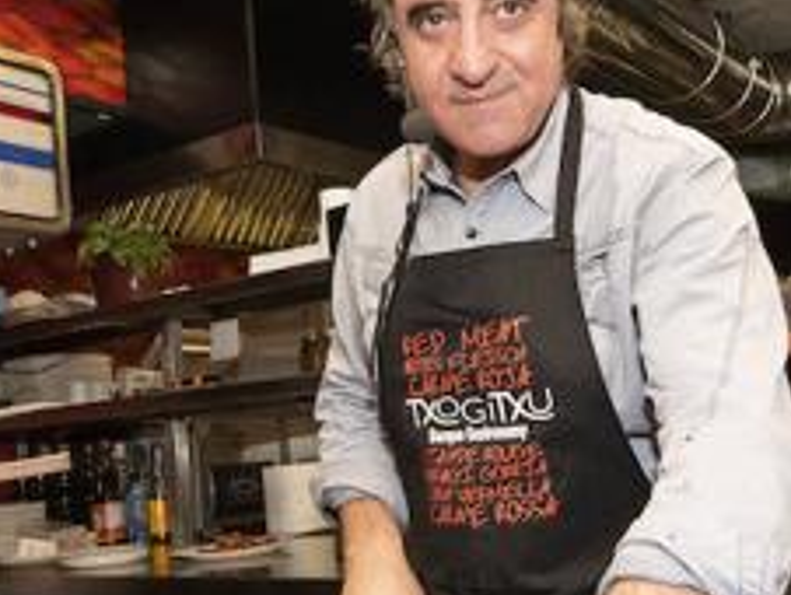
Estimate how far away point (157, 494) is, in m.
3.289
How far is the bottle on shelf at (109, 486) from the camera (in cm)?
360.2
